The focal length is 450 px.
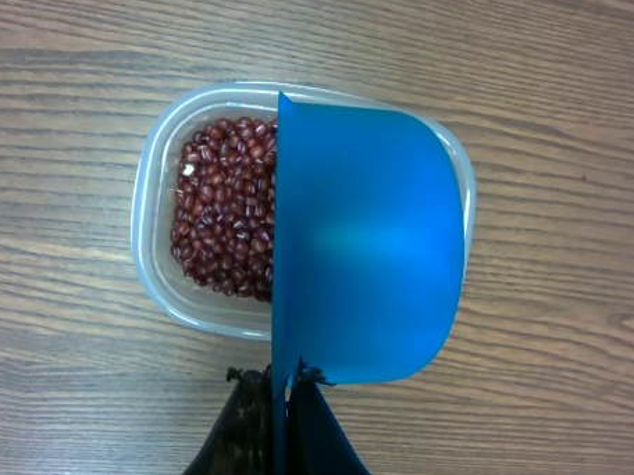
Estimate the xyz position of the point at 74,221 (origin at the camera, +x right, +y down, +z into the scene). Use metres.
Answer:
(-0.144, -0.010, 0.257)

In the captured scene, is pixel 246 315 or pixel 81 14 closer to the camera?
pixel 246 315

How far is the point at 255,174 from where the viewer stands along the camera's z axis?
0.22 metres

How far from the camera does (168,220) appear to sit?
220 mm

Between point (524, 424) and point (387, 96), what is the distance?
0.25 meters

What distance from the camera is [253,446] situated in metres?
0.06

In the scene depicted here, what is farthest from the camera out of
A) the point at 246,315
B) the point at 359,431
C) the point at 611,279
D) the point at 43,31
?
the point at 611,279

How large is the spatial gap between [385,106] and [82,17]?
0.612 ft

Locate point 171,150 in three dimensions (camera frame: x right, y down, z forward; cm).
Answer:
(-6.8, -4.0, 20.5)

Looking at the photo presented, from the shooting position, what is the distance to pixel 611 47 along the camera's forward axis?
31.1 cm

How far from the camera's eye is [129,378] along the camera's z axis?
0.891ft

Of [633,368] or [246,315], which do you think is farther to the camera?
[633,368]

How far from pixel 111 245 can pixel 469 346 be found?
24.1 centimetres

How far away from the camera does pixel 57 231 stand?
25.6cm

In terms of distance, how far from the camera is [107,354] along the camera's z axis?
26.8cm

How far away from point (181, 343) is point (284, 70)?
18.0 centimetres

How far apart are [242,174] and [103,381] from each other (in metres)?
0.16

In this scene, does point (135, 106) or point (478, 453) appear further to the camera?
point (478, 453)

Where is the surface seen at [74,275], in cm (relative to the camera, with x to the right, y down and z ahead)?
(-14.5, 2.3, 26.0)

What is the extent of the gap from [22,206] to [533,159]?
1.057ft

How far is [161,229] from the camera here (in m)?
0.21

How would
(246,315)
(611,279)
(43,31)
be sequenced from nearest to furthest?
(246,315) → (43,31) → (611,279)

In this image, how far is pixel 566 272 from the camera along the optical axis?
32.1 centimetres
